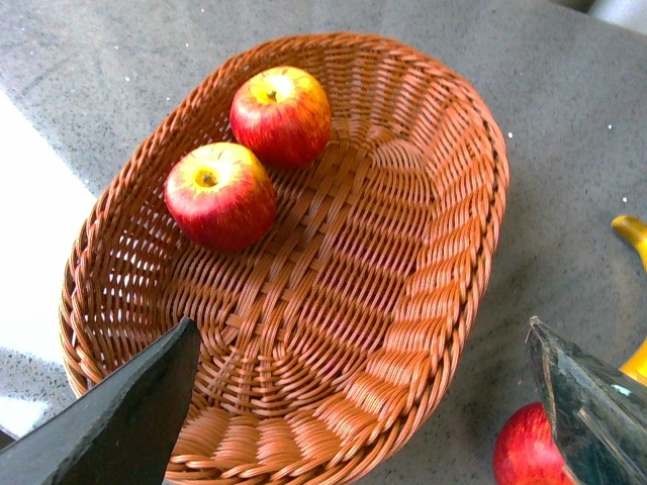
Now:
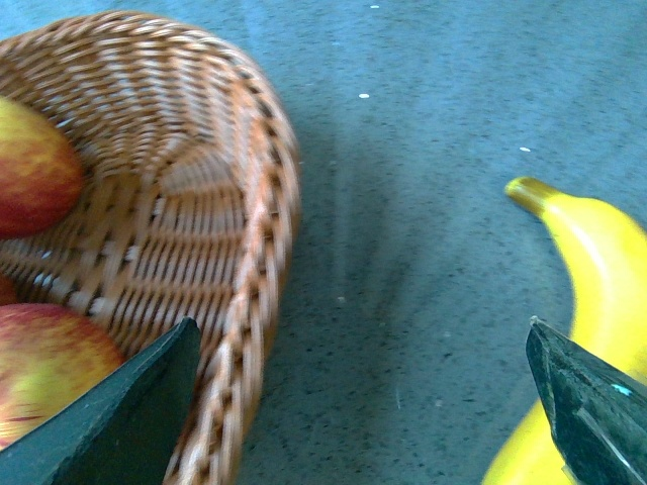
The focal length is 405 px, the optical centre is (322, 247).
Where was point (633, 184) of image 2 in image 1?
out of view
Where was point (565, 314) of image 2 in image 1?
[643, 315]
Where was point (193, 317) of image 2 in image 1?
[394, 253]
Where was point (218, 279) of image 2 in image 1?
[412, 232]
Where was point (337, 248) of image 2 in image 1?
hidden
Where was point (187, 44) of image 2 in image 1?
[427, 71]
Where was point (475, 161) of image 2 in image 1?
[588, 199]
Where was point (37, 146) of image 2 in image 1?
[324, 111]
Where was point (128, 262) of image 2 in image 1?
[348, 205]
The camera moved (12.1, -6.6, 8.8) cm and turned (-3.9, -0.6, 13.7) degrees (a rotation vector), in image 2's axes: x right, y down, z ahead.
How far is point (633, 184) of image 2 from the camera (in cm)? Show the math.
In image 1: out of view, so can't triangulate
Depth by eye ~ 25.0 cm
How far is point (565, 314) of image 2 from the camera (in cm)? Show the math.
In image 1: (643, 315)
Lens distortion: small
Without the rotation = (643, 315) rotated by (3.9, 0.6, -13.7) degrees = (653, 209)
Parallax in y = 209 - 314 = -105 px
Pixels from centre = 209 - 247 = -38 px
Depth = (focal length * move down - pixels from centre * move ahead) / parallax = (405 * (-6.6) - (-38) * 8.8) / (-105) = (-2673 - (-334.4)) / (-105) = -2338.6 / (-105) = 22.3 cm
